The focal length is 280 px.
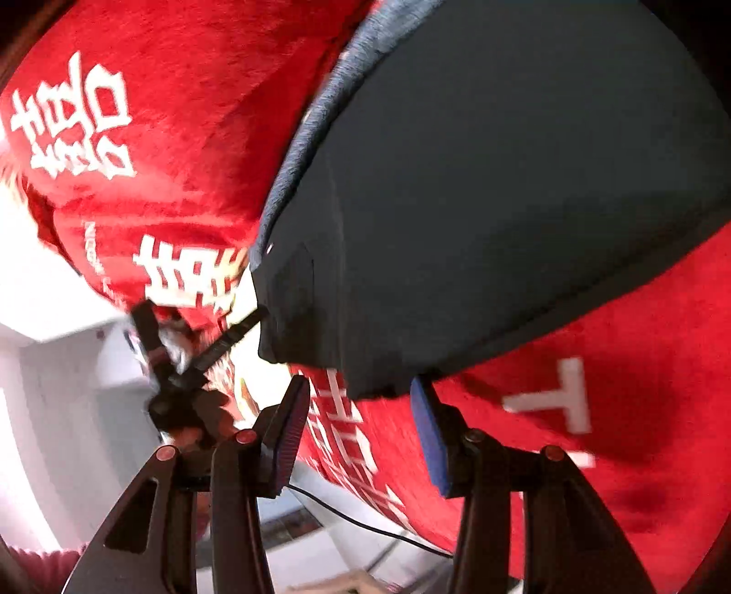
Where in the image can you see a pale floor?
(60,411)

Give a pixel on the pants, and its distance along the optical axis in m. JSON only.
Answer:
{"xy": [503, 183], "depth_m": 0.083}

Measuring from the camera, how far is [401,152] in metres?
0.115

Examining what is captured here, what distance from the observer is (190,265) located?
1.822ft

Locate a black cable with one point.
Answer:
[366, 526]

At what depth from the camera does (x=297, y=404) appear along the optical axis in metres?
0.098

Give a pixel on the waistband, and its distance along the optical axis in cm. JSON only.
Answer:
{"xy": [311, 133], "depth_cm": 16.4}

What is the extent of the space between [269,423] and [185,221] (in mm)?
481

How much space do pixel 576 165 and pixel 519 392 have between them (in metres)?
0.092

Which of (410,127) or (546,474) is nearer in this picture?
(546,474)

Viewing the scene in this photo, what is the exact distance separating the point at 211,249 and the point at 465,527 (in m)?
0.604

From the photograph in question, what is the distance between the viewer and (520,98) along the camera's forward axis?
68mm

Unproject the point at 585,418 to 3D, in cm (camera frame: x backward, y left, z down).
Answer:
(-7.6, -8.8, 4.2)

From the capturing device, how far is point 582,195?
0.063m

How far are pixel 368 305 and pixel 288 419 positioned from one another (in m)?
0.084

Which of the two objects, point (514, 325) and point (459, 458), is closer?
point (459, 458)

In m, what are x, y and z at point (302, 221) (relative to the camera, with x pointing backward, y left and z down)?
(-0.213, 0.046, -0.072)

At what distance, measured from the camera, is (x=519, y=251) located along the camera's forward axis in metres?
0.084

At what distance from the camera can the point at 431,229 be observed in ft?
0.367

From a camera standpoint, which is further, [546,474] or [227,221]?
[227,221]

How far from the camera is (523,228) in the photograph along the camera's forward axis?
8.1 cm
